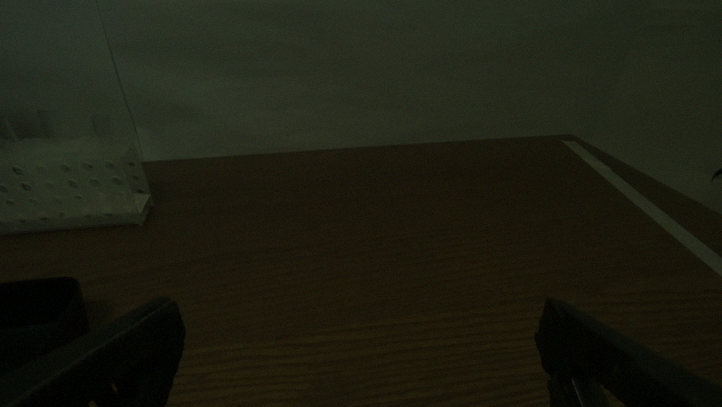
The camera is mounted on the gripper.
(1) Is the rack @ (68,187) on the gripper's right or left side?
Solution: Left.
